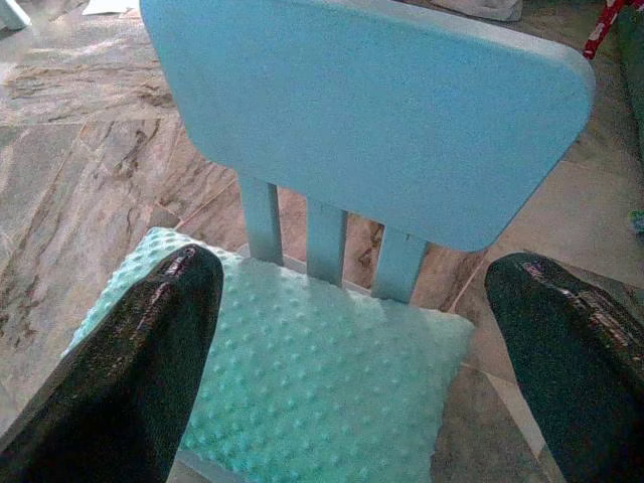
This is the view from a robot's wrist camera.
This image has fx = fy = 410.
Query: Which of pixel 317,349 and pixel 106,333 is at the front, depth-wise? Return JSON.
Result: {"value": "pixel 106,333"}
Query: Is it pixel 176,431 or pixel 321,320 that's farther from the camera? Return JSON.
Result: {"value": "pixel 321,320"}
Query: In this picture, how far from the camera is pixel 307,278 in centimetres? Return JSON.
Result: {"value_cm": 47.2}
